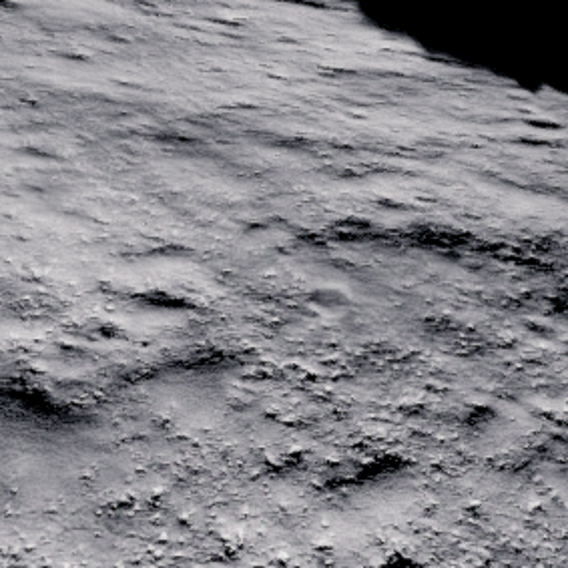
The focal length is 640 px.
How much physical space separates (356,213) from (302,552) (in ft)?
17.5

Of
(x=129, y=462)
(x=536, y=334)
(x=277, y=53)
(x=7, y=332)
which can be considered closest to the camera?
(x=129, y=462)

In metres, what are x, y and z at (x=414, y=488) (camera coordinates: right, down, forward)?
(1.27, 1.89, 6.57)

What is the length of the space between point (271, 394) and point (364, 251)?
2.89 metres

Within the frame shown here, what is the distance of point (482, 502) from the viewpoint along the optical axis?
6.48 meters

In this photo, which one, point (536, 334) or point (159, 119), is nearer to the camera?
point (536, 334)

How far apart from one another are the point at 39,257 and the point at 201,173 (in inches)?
121

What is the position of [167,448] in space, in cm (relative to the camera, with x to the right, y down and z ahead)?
(-107, 147, 662)

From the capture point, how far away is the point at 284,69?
1458cm

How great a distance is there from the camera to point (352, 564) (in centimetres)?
594

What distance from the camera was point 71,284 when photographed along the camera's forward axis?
8.21m

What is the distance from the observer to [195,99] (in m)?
12.6

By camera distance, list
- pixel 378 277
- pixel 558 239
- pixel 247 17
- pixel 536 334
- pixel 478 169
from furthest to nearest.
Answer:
pixel 247 17 > pixel 478 169 > pixel 558 239 > pixel 378 277 > pixel 536 334

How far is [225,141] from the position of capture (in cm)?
1145

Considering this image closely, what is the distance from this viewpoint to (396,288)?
8.75 m

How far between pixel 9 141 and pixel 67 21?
6364 millimetres

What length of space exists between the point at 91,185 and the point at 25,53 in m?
5.58

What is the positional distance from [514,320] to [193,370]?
4.13 metres

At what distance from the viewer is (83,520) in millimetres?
6008

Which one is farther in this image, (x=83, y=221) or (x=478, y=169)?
(x=478, y=169)

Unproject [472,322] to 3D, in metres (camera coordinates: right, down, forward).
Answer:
(2.44, 0.45, 8.35)

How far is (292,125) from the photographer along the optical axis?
12161 mm

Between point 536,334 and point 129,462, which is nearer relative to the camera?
point 129,462
